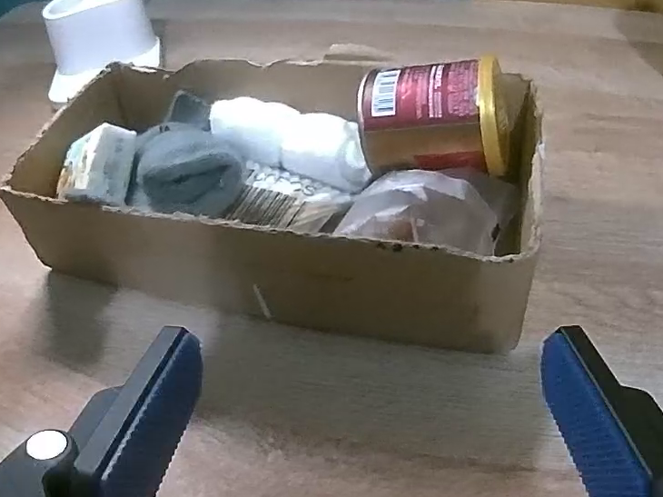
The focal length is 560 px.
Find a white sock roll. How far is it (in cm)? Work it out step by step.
Location: (289, 134)
Endpoints: (282, 169), (301, 113)
Apparent size = sqrt((301 - 282)**2 + (169 - 113)**2) = 59 px
Real size ~ 2.9 cm
Depth = focal length * real size / apparent size = 560 * 2.9 / 59 = 27.5 cm
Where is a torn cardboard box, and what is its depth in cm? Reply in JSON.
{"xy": [289, 288], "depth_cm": 22.4}
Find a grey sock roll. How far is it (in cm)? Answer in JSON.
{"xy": [189, 170], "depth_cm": 24.2}
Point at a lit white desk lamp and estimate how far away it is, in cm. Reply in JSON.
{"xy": [103, 34], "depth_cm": 42.2}
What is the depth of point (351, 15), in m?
0.50
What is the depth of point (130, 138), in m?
0.26
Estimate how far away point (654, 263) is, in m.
0.26
